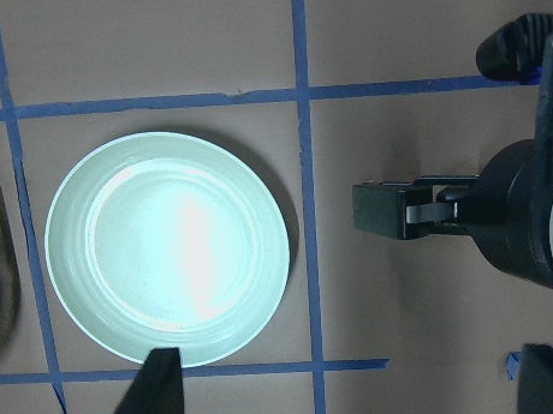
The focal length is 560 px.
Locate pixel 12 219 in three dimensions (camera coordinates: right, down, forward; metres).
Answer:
(-0.221, 0.010, 0.485)

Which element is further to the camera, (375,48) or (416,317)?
(416,317)

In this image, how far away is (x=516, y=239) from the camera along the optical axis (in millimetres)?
244

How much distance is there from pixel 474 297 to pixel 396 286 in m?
0.07

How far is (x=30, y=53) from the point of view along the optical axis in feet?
1.49

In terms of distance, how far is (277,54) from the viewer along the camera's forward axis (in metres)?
0.44

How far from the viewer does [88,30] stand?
0.45 metres

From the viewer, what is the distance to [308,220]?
46.5 cm

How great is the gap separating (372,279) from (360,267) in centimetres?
1.5

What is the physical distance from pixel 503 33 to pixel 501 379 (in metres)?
0.34

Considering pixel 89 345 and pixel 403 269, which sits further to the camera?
pixel 89 345

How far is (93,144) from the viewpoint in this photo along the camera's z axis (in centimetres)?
46.6

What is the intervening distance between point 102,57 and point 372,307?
0.30m

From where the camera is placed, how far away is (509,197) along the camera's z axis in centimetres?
25.1

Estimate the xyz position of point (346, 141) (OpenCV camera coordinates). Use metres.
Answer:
(0.056, -0.053, 0.449)

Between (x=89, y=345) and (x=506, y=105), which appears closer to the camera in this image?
(x=506, y=105)

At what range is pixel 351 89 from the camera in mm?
440

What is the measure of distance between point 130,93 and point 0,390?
0.982 ft

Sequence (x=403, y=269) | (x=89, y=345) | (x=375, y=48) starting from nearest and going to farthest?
(x=375, y=48), (x=403, y=269), (x=89, y=345)

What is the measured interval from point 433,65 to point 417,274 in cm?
17.0

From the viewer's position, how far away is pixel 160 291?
0.48 meters

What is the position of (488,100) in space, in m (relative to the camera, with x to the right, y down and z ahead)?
(0.165, -0.083, 0.433)

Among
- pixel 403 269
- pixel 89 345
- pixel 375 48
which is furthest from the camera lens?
pixel 89 345
